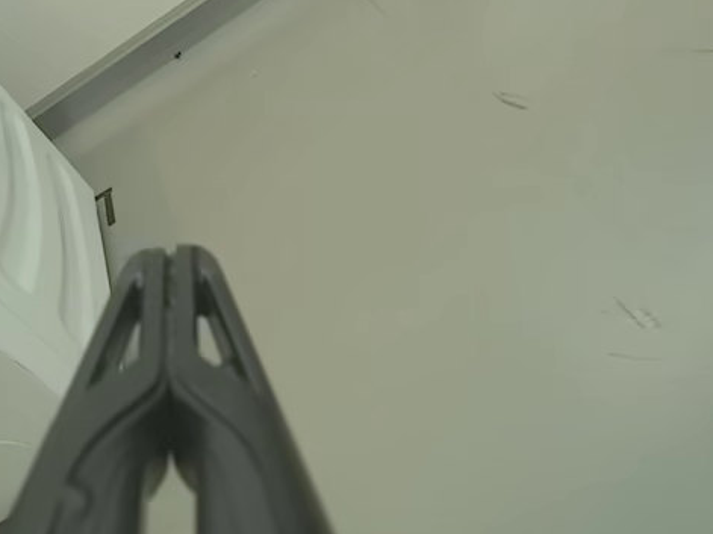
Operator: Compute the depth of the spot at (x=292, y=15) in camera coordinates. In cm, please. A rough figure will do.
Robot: Close to 103 centimeters.
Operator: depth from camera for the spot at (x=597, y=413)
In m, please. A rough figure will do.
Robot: 0.55 meters.
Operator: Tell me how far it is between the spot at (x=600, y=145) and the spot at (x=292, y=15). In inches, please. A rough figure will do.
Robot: About 20 inches, straight-line.
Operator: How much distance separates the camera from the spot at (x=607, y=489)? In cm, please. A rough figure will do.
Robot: Somewhere near 52 centimeters.
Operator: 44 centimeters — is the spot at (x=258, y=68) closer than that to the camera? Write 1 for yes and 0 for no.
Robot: 0
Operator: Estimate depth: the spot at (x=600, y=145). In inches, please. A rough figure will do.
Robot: Looks like 27 inches.
